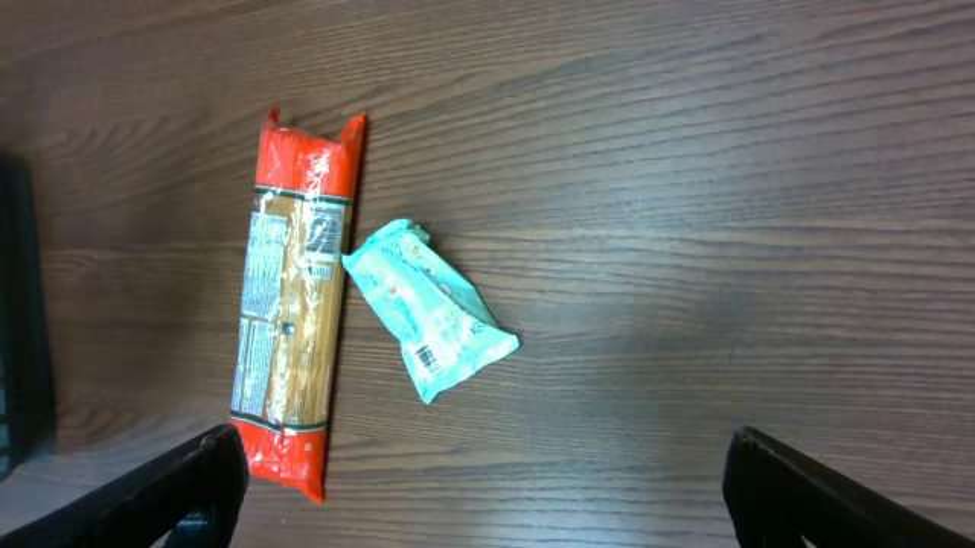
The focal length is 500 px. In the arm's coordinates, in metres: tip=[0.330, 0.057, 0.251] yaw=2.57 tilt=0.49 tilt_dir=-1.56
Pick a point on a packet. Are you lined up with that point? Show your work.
Packet: at (424, 302)
Spot straight below the gripper: (592, 314)
Offset right in the image ≈ -0.116 m
Offset up in the image ≈ 0.009 m
Image right, in the arm's axes = (cos(yaw), sin(yaw)) = (cos(2.57), sin(2.57)) = (-0.841, 0.541)
Image up, in the arm's axes = (-sin(yaw), cos(yaw)) = (-0.541, -0.841)
Move = offset right · image right + offset up · image up = -0.116 · (-0.841, 0.541) + 0.009 · (-0.541, -0.841) = (0.093, -0.070) m
Goal = tip + move = (0.330, 0.057) + (0.093, -0.070) = (0.423, -0.013) m
Length of the move = √(0.093² + (-0.070)²) = 0.116 m
Lined up (within 0.02 m)? 0.116 ≥ 0.02, so no
